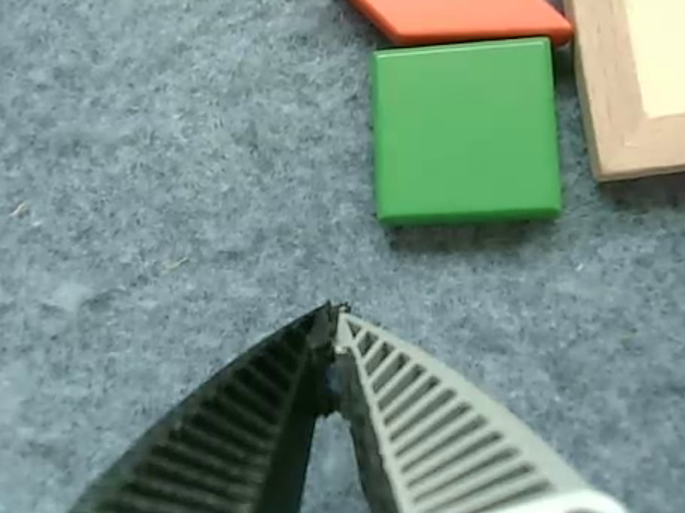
Q1. The green square at <467, 131> — depth?
1) 0.128 m
2) 0.215 m
3) 0.362 m
A1. 1

Q2. Please tell me the depth of point <14, 68> as seen from the camera.
1) 0.584 m
2) 0.379 m
3) 0.160 m
4) 0.246 m
A2. 3

Q3. Depth-wise, point <619, 164> or point <17, 261>: which comes first?
1) point <619, 164>
2) point <17, 261>
A3. 1

Q4. Please tell me whether point <521, 289> or point <26, 137> is farther from the camera.
1) point <521, 289>
2) point <26, 137>
A4. 2

Q5. Estimate how far from the lens point <154, 235> is.
1) 0.934 m
2) 0.150 m
3) 0.507 m
4) 0.275 m
A5. 2

Q6. Less than 0.08 m from the camera: is that where point <68, 98> is?
1) Yes
2) No
A6. 2

